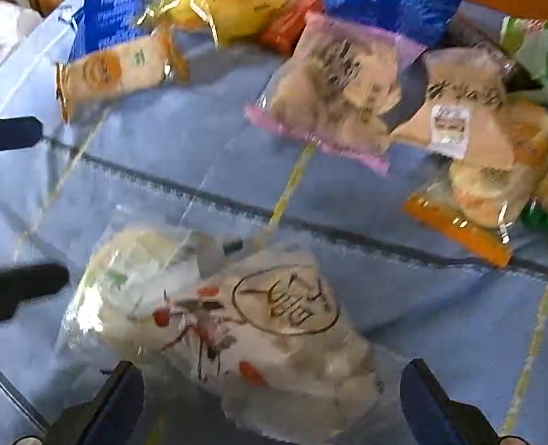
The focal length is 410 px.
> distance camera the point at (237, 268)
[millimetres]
Looks like 162 millimetres.
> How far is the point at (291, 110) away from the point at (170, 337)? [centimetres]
About 12.9 centimetres.
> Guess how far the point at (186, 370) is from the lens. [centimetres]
About 14.8 centimetres from the camera.
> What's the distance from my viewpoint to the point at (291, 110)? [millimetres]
Estimated at 209 millimetres.
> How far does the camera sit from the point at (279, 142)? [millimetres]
Estimated at 232 millimetres.
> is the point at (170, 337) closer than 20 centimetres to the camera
Yes
